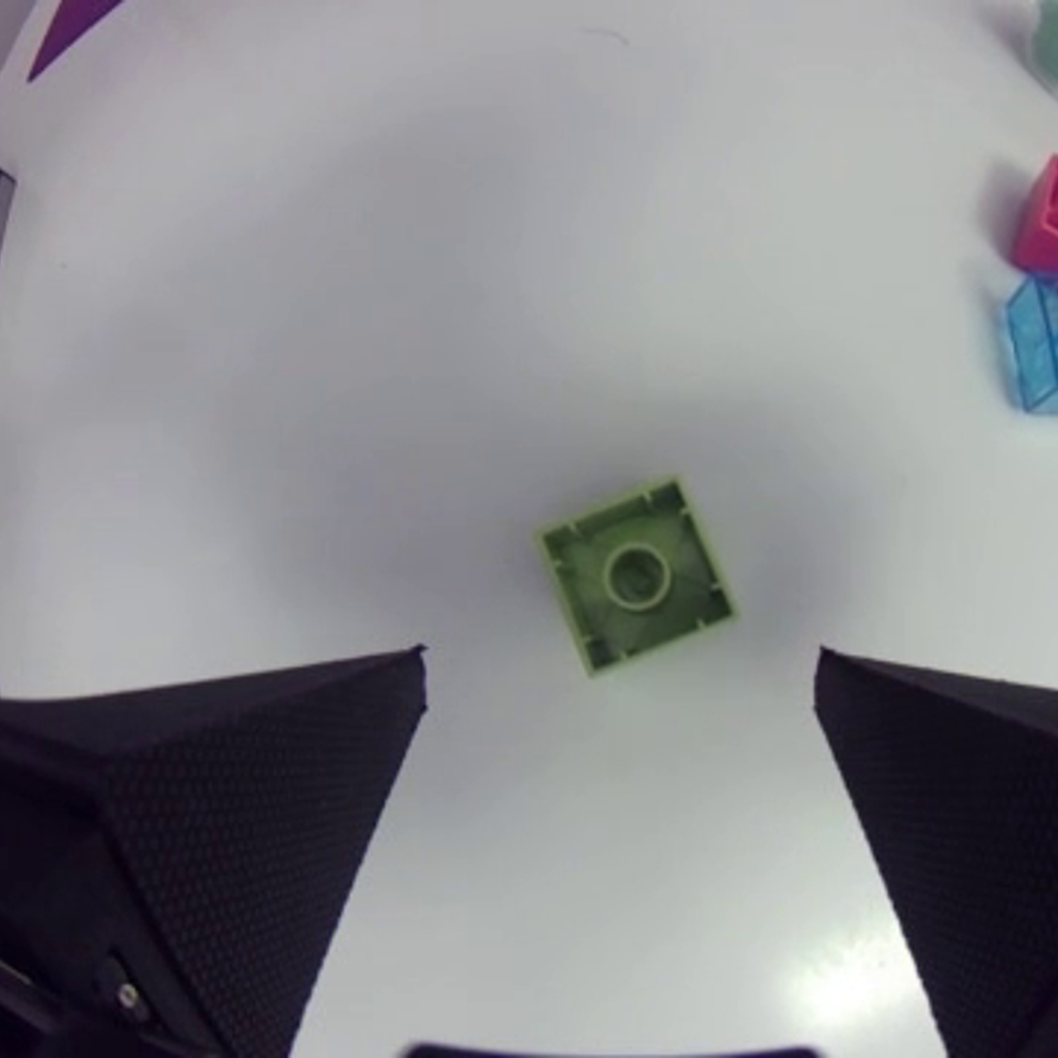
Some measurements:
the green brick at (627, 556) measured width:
3.1 centimeters
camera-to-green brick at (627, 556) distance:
13.4 centimeters
